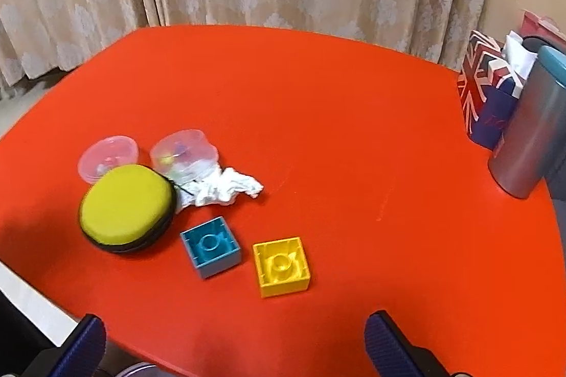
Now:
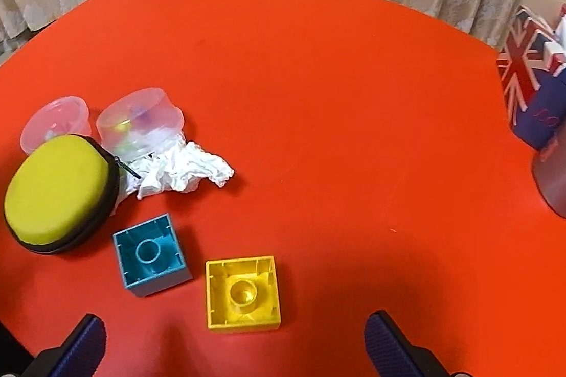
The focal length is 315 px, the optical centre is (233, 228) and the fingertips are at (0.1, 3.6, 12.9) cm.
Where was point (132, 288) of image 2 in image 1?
[201, 267]
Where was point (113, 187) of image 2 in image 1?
[174, 201]
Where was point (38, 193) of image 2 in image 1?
[112, 208]
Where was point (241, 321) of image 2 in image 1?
[282, 280]
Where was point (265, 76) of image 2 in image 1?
[273, 117]
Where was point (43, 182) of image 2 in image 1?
[115, 199]
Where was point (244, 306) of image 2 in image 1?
[282, 272]
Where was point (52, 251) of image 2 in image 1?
[132, 249]
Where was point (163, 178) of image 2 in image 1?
[215, 193]
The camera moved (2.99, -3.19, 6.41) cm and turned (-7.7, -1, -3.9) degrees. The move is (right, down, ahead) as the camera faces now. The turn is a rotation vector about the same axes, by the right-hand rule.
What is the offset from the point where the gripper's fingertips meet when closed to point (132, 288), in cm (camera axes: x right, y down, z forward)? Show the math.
In image 1: (201, 267)
Lens distortion: small
Without the rotation = (201, 267) rotated by (7.7, 1, 3.9) degrees = (206, 222)
Disparity in x = 206 - 132 = 74 px
Pixels from centre = 206 - 233 = -27 px
Depth = (focal length * move right - pixels from centre * move ahead) / disparity = (315 * 2.99 - (-27) * 6.41) / 74 = (941.85 - (-173.07)) / 74 = 1114.92 / 74 = 15.1 cm
Right of the camera ~ -5.1 cm
Down from the camera ~ 3.0 cm
Offset = (right, down, depth) - fingertips = (-5.1, 3.0, 15.1) - (0.1, 3.6, 12.9) = (-5.2, -0.6, 2.2) cm
Between the fingers? no
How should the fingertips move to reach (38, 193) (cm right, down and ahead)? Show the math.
In image 1: (112, 208)
Lens distortion: too large to triangulate
Depth by eye ~ 15.5 cm
Right of the camera ~ -11.2 cm
Down from the camera ~ -2.0 cm
Offset = (right, down, depth) - fingertips = (-11.2, -2.0, 15.5) - (0.1, 3.6, 12.9) = (-11.3, -5.6, 2.6) cm
Between the fingers? no
